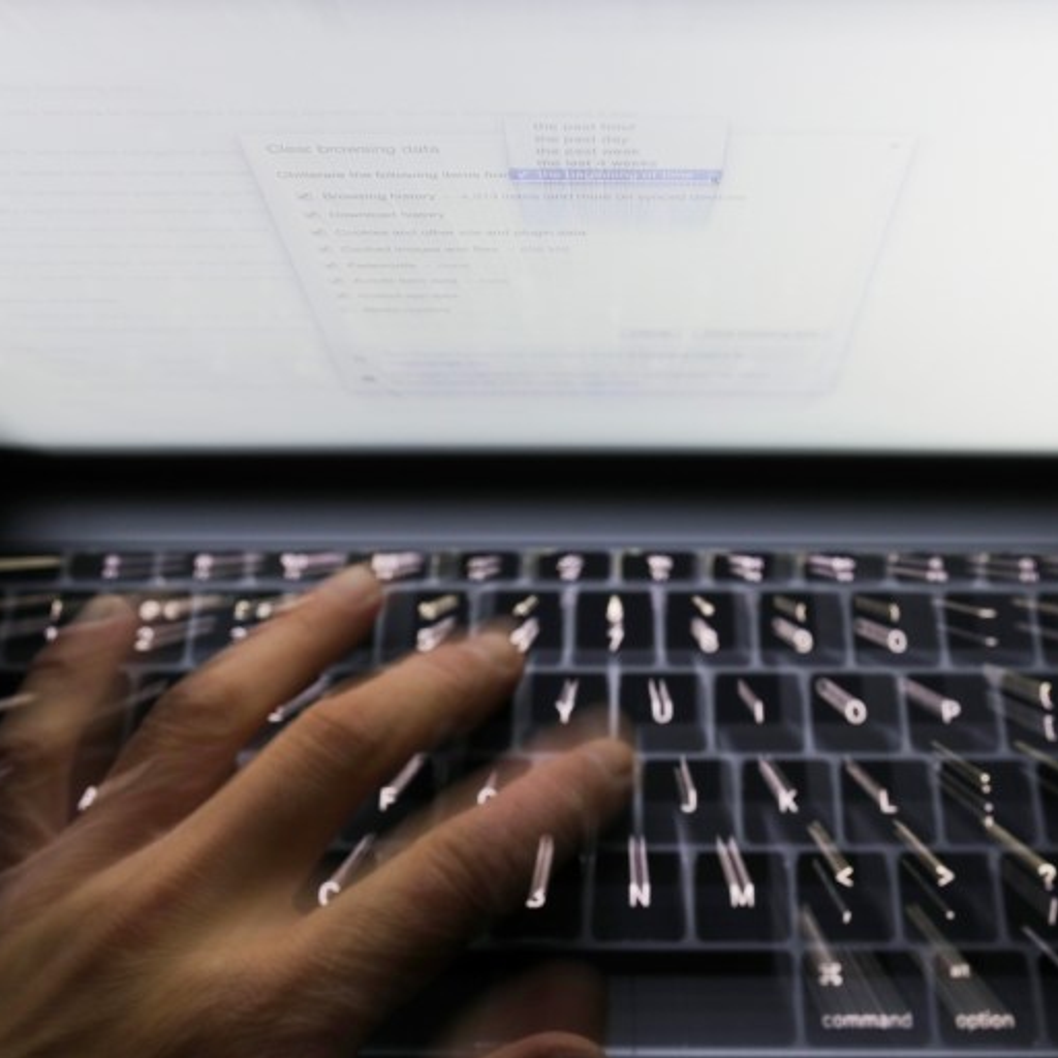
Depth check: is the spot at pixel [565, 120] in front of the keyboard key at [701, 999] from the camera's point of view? yes
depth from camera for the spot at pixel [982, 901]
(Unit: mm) The spot at pixel [982, 901] sits about 201 millimetres away.
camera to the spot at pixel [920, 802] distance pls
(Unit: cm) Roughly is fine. The camera is 21 centimetres from the spot at pixel [920, 802].
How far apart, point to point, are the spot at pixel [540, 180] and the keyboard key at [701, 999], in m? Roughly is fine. Just about 0.14 metres.
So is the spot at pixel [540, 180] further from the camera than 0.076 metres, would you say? yes
